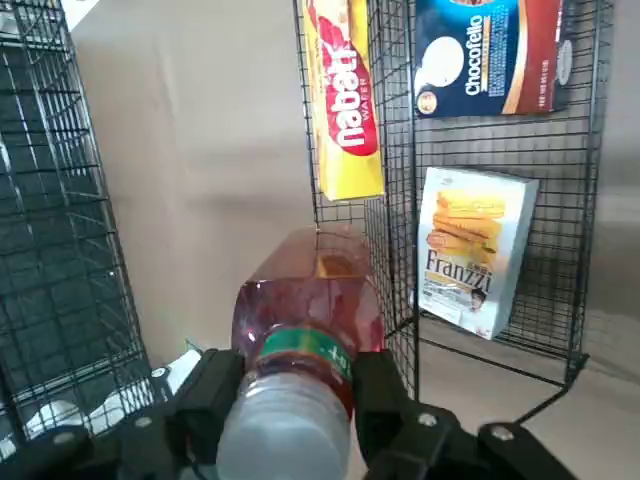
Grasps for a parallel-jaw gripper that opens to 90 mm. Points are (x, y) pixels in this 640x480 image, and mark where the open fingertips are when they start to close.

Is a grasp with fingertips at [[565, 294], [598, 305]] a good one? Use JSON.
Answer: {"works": true}

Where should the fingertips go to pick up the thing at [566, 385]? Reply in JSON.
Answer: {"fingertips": [[561, 300], [602, 323]]}

